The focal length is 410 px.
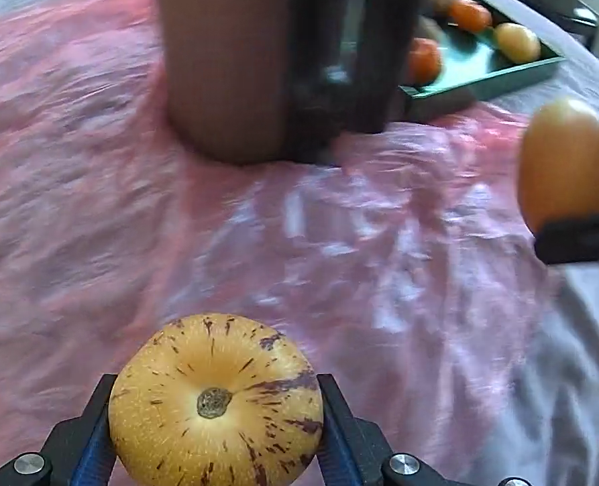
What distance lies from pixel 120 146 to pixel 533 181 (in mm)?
258

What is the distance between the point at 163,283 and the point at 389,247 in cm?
12.9

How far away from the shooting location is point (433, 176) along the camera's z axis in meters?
0.265

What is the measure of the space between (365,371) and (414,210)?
10.9 cm

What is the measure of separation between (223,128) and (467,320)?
0.635ft

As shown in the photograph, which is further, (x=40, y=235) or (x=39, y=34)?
(x=39, y=34)

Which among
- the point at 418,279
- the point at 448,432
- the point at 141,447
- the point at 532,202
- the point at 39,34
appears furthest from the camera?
the point at 39,34

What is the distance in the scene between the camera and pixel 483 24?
41.0cm

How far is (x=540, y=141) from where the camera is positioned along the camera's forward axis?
14.3 centimetres

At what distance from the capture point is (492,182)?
0.900ft

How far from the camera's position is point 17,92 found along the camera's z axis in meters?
0.282

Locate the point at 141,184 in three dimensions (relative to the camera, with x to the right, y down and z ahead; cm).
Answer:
(-10.3, -4.0, 25.7)

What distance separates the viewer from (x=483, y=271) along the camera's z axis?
235mm

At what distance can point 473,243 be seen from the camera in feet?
0.797

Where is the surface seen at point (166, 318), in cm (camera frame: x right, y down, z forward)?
(-6.6, 3.8, 19.5)

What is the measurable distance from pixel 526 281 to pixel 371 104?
15.1 cm

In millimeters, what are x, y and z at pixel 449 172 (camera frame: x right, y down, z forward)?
(104, -49, 267)

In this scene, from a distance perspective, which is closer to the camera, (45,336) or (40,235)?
(45,336)

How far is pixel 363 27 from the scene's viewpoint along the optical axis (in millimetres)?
152

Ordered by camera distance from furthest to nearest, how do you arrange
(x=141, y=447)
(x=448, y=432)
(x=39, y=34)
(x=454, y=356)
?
(x=39, y=34)
(x=454, y=356)
(x=448, y=432)
(x=141, y=447)

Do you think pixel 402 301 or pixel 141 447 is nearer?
pixel 141 447

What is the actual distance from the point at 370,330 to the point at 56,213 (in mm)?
206

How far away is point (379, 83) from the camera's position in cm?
17.2
